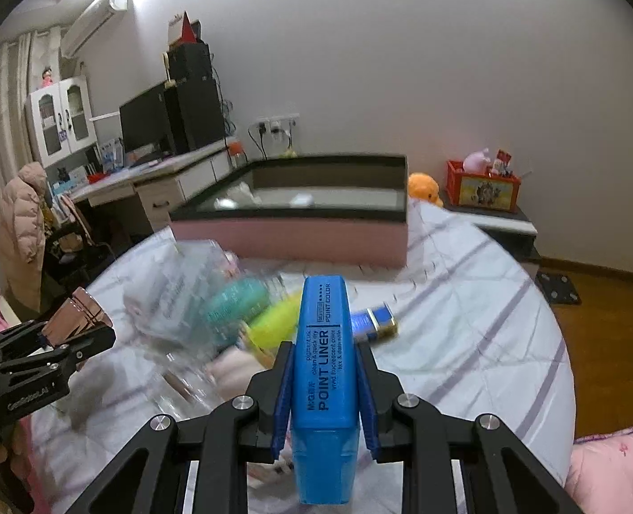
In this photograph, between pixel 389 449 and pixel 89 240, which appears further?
pixel 89 240

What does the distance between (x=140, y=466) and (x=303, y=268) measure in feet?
0.753

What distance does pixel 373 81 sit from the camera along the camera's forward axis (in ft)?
3.521

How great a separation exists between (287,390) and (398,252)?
19.0 cm

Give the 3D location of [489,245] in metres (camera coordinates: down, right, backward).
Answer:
(-0.017, 0.193, -0.265)

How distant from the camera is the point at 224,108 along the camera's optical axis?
1.320 meters

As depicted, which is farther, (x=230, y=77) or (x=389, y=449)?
(x=230, y=77)

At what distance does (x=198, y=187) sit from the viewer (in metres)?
1.145

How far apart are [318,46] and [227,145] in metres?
0.684

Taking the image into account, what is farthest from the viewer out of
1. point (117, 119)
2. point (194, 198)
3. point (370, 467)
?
point (117, 119)

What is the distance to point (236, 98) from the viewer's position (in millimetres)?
1274

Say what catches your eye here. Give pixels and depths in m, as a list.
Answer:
- small blue-and-gold pack (375, 322): 0.182 m

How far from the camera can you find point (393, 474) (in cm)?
10.2

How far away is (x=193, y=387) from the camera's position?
163mm

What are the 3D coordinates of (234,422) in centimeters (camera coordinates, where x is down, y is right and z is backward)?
(4.4, -2.3, -6.2)

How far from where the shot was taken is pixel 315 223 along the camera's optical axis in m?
0.253

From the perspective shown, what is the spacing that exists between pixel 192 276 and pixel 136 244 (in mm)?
2510

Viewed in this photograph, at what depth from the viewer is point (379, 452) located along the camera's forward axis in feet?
0.188
